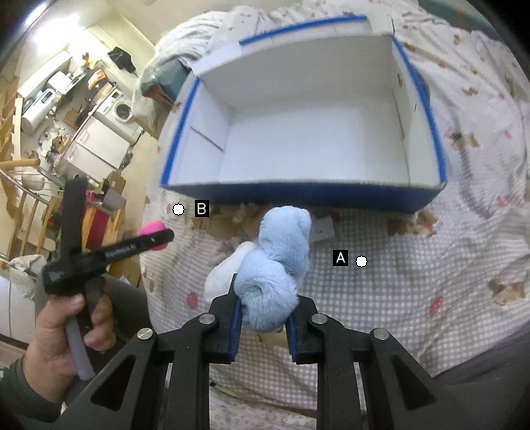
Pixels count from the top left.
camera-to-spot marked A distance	20.7 cm
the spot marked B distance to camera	39.3 cm
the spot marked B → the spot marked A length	35.0 cm
